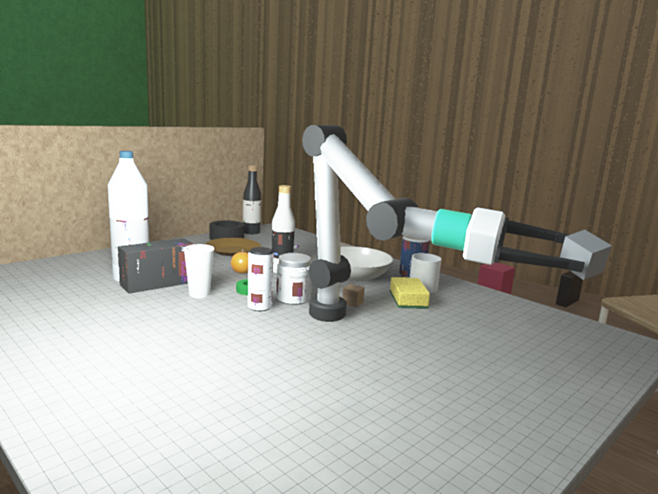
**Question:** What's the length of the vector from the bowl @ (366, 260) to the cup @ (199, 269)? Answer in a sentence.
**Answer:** The straight-line distance between the bowl @ (366, 260) and the cup @ (199, 269) is 50.1 cm.

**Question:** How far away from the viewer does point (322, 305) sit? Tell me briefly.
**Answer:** The photo places point (322, 305) at a depth of 110.0 cm.

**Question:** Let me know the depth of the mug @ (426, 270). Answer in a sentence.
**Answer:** The range from the camera to the mug @ (426, 270) is 130.0 cm.

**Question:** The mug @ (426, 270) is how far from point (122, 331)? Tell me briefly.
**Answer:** The distance from point (122, 331) to the mug @ (426, 270) is 71.5 cm.

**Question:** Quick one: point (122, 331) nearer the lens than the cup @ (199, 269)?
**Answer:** yes

